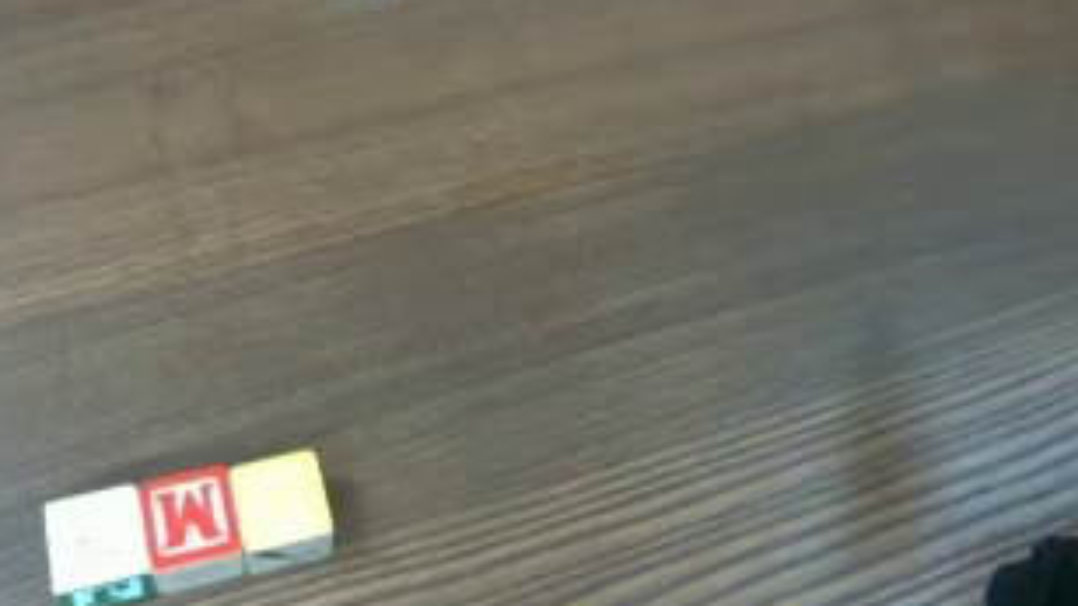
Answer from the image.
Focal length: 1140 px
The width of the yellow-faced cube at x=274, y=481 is 29 mm.
